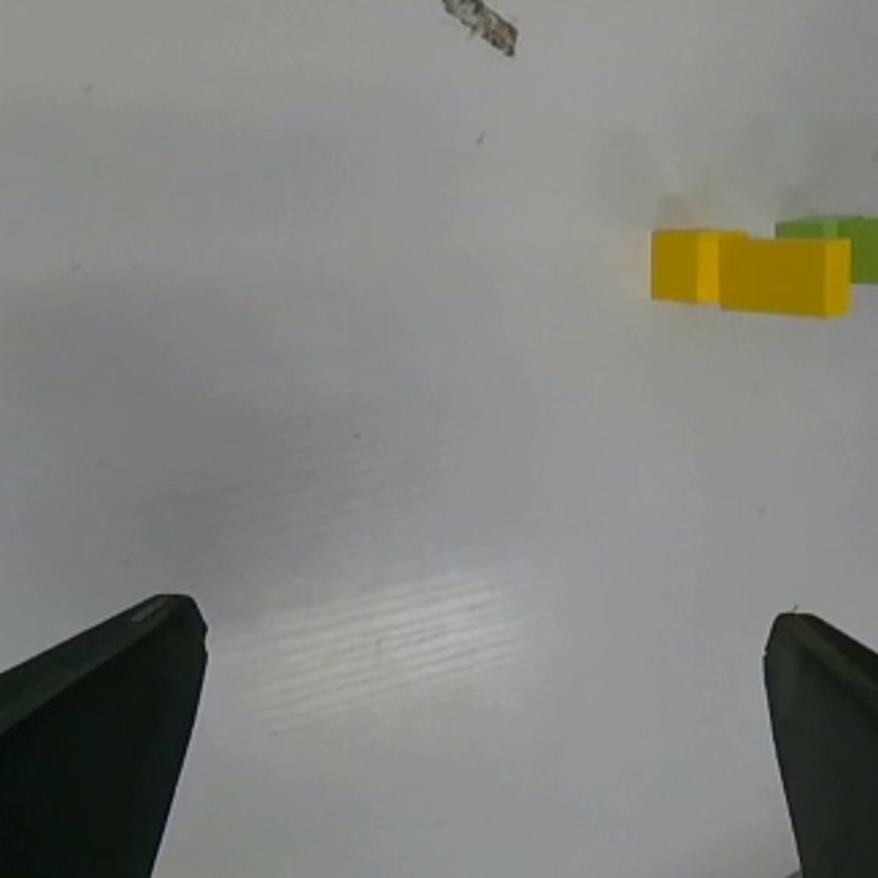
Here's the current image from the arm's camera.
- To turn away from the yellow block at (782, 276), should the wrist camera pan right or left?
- left
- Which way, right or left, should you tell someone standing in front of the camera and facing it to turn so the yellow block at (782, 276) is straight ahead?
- left
